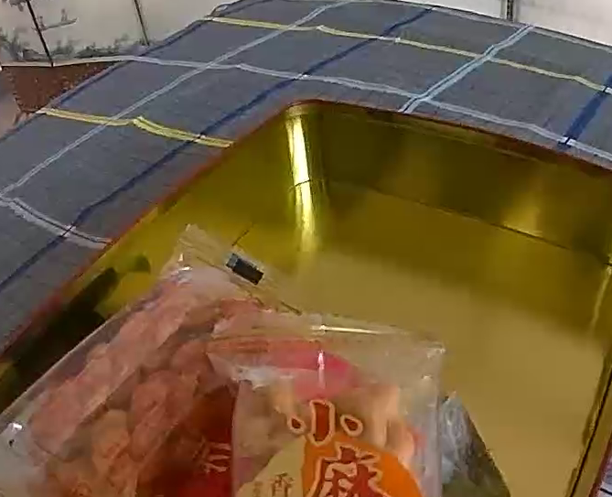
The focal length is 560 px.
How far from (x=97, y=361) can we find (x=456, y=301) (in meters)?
0.147

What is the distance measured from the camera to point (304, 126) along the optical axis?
278 millimetres

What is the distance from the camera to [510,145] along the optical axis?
228 mm

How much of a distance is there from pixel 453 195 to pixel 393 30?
308 millimetres

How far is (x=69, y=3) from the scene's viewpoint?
5.100 feet

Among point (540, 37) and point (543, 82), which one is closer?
point (543, 82)

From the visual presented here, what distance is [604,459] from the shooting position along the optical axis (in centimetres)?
11.3

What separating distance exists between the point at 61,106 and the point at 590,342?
1.548ft

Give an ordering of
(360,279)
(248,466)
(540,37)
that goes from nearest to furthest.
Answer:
1. (248,466)
2. (360,279)
3. (540,37)

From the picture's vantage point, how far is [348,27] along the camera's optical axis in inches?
20.65

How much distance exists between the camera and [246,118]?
0.385m

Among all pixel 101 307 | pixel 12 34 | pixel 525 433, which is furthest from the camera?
pixel 12 34

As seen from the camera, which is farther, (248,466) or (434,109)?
(434,109)

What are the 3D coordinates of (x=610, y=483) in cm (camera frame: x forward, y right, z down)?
(15.5, 10.2, 7.3)

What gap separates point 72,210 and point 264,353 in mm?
254

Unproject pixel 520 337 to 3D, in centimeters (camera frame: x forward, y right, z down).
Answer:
(20.8, 8.4, 3.2)

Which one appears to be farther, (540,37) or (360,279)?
(540,37)

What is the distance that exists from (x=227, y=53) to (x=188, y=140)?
17.5cm

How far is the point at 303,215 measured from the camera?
0.924 ft

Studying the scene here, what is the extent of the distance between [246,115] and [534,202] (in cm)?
21.9

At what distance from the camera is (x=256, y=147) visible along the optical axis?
260 mm

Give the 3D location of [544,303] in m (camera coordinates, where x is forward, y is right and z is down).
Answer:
(0.220, 0.100, 0.020)

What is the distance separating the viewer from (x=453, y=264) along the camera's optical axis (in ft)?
0.799
